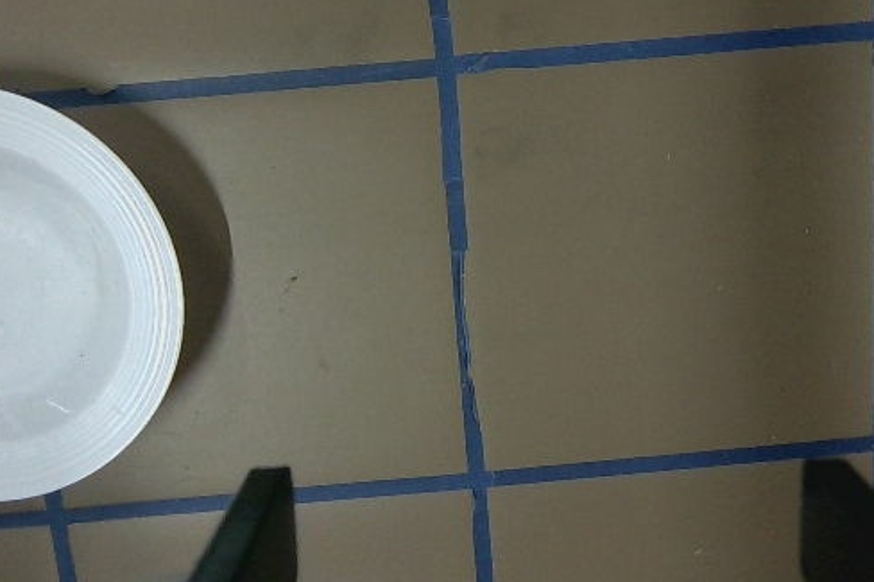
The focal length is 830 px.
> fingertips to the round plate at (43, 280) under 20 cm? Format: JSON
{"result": false}
